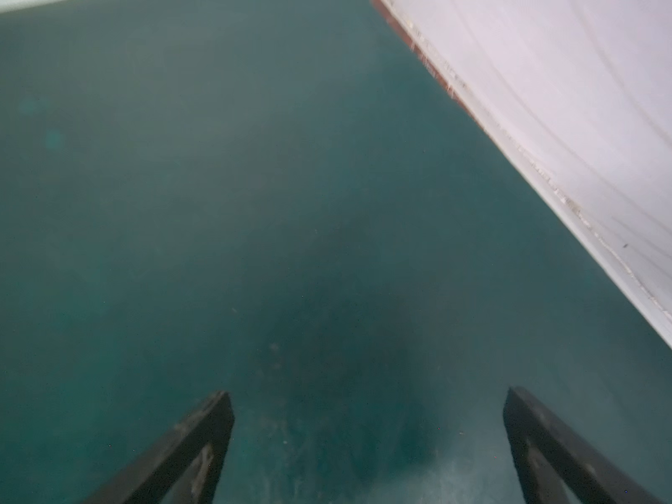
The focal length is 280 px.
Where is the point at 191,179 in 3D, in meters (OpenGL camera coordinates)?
(-0.107, 0.051, -0.221)

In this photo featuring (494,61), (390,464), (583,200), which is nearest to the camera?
(390,464)

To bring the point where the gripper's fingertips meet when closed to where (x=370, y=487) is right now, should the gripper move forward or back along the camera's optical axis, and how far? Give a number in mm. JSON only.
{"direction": "forward", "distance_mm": 50}

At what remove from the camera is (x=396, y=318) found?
17.8 cm

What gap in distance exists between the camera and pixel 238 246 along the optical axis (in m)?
0.199

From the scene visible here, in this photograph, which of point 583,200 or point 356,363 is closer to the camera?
point 356,363

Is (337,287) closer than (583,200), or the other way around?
(337,287)

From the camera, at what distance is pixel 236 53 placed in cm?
27.9

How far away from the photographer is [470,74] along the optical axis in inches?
10.44

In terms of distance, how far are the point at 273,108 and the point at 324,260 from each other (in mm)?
141

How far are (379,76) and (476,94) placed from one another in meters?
0.096

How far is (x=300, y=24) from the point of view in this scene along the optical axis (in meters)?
0.298

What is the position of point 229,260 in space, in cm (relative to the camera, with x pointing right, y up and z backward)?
(-7.0, -0.5, -19.5)

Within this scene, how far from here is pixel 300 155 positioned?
229 mm

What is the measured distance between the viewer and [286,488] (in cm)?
14.7

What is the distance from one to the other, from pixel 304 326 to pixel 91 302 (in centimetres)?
13.1

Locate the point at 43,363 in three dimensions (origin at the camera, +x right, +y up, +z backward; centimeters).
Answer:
(-16.2, -5.8, -17.3)

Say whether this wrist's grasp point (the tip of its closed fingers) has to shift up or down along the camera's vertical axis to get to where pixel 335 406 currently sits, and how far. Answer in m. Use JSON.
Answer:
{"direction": "down", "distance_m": 0.032}

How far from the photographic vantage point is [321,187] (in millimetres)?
217

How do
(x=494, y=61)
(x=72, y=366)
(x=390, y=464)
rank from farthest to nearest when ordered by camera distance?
(x=494, y=61)
(x=72, y=366)
(x=390, y=464)

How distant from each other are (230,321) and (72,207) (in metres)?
0.141

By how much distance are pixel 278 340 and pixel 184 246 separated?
0.294ft

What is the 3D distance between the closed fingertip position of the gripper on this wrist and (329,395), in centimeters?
7.3

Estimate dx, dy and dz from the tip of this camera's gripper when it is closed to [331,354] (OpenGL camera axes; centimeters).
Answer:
(-1.1, -0.8, -7.5)

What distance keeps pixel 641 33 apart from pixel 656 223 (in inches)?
4.29

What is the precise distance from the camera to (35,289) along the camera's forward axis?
190 millimetres

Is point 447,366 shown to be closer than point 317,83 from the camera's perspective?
Yes
